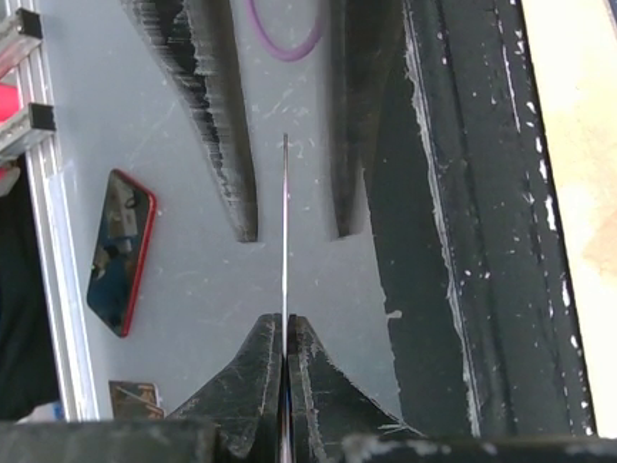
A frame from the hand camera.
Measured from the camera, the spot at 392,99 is 35 cm away.
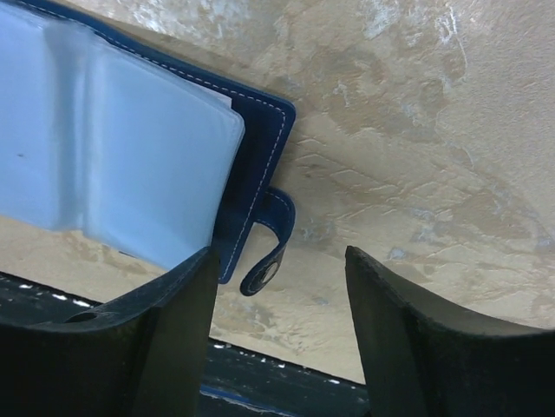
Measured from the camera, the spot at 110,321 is 7 cm away.
